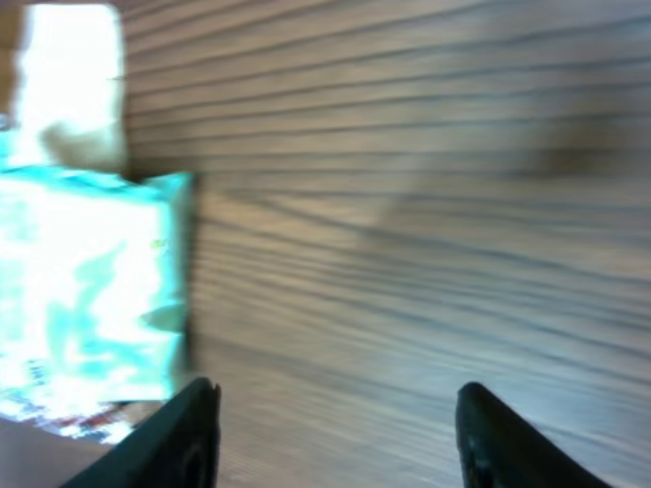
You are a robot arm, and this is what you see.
### what depth is the spot at column 361, row 86 at
In centimetres, please. Number only.
14.1

### What depth does the camera see the spot at column 250, row 294 at? In centimetres, please. Number only.
19.4

### For this photo, is the spot at column 369, row 152 or the spot at column 22, row 435 closer to the camera?
spot at column 369, row 152

### Is the spot at column 312, row 300 less than 7 cm away from where the picture was taken? Return a boolean.
false

### Depth estimate for the spot at column 631, row 326, please. In centimetres, please. Number only.
12.7

### What depth does the camera see the spot at column 499, row 98 at? In centimetres, please. Number only.
12.4

